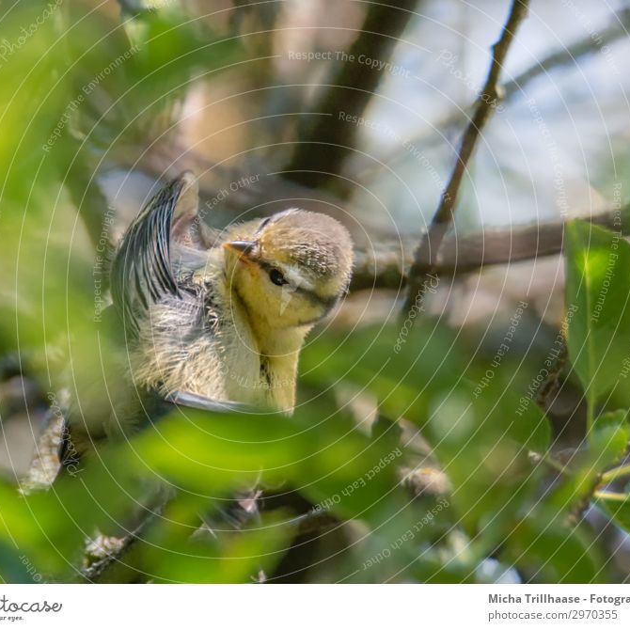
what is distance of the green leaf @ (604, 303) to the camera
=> About 254 mm.
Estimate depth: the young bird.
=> 260 mm or so.
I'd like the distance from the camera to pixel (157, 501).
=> It's roughly 244 mm from the lens.
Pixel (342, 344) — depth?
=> Around 267 mm.
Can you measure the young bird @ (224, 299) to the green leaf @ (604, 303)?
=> The distance is about 80 mm.
